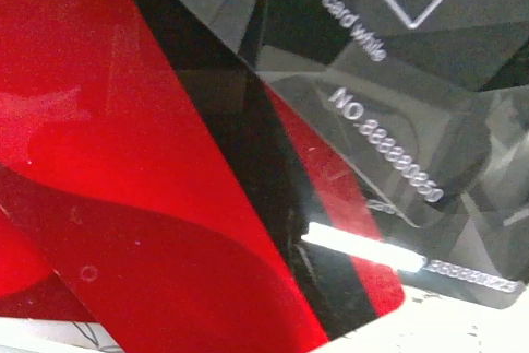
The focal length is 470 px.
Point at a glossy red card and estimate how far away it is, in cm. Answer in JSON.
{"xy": [128, 149], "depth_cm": 7.7}
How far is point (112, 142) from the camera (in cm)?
7.6
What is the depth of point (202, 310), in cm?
9.2
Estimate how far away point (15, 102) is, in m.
0.072
